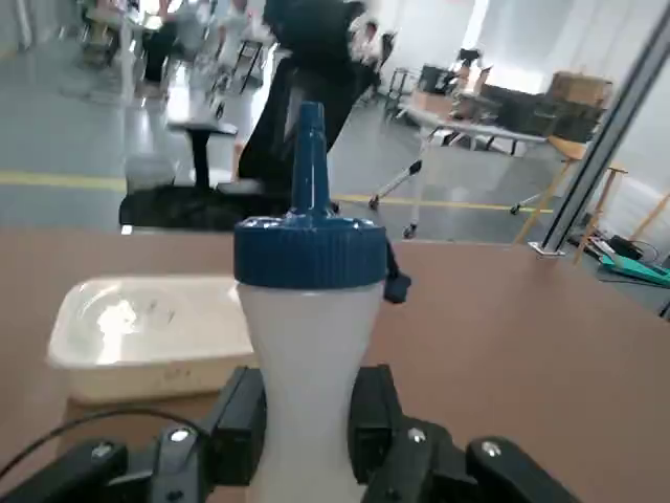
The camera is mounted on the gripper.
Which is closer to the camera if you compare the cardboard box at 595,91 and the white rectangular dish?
the white rectangular dish
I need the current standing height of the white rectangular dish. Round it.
0.07 meters
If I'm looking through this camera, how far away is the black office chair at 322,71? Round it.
1.23 meters
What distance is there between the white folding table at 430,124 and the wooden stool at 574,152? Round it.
0.89 meters
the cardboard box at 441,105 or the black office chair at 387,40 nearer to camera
the cardboard box
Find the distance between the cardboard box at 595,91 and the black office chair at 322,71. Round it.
2.43 meters
